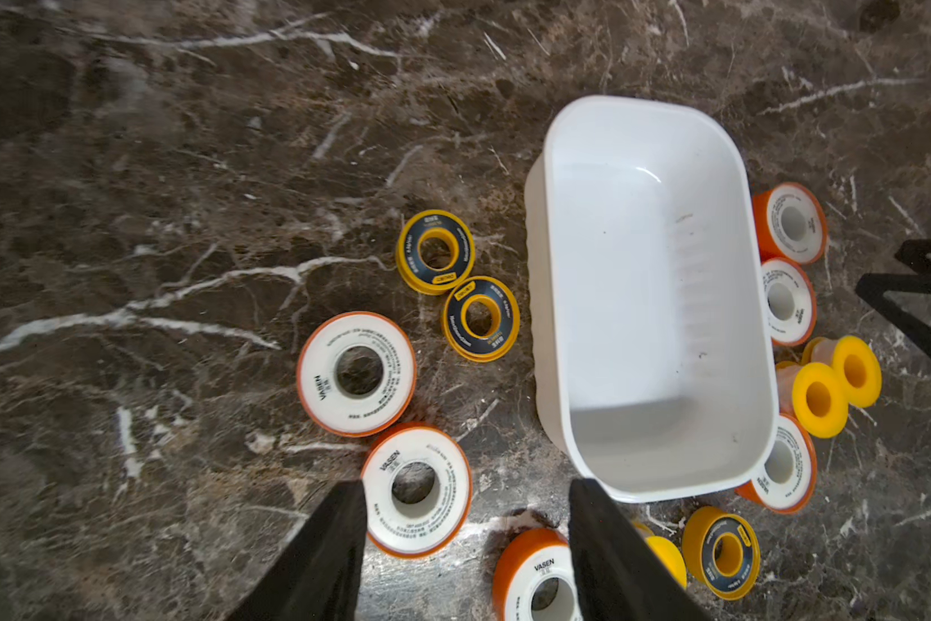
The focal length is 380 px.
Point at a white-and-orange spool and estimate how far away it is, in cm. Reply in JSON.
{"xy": [789, 216], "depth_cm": 35.0}
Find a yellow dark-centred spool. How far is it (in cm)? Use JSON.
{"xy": [722, 552], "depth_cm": 30.2}
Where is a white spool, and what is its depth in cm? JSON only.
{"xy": [410, 530], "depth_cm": 23.2}
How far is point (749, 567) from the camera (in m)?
0.292
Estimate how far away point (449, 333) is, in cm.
25.9
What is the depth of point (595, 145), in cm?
30.0
